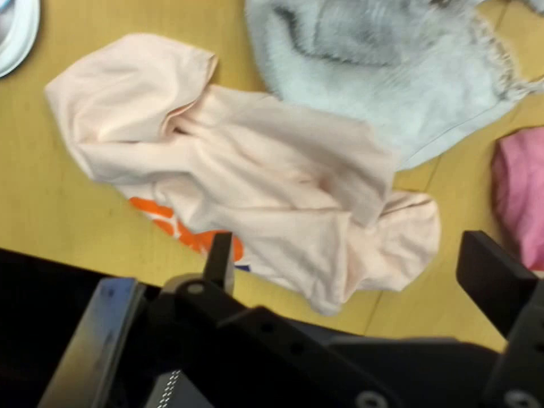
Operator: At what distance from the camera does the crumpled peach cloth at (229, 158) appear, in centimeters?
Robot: About 35.6 cm from the camera.
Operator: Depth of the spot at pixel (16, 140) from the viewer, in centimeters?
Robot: 41.7 cm or so.
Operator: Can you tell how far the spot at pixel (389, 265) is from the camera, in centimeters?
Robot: Its depth is about 38.0 cm.
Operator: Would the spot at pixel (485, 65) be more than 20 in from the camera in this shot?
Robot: no
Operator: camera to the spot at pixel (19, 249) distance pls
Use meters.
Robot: Roughly 0.497 m.
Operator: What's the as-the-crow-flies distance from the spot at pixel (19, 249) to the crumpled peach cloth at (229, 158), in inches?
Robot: Around 12.3 in, point to point.
